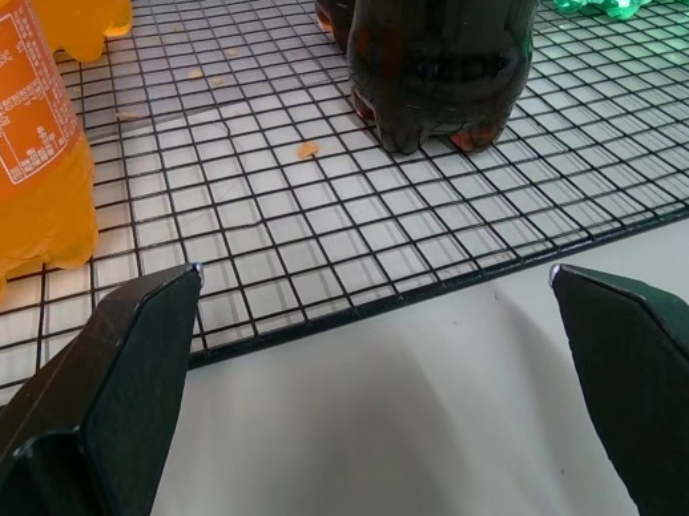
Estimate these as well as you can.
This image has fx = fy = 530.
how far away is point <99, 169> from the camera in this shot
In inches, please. Close to 7.7 in.
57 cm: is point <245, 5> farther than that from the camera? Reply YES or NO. NO
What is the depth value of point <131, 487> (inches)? It's roughly 2.7 in from the lens.
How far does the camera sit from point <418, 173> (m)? The depth is 0.194 m.
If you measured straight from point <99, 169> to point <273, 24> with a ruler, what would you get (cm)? About 14.1 cm, straight-line.
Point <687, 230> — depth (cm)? 17.6 cm from the camera.
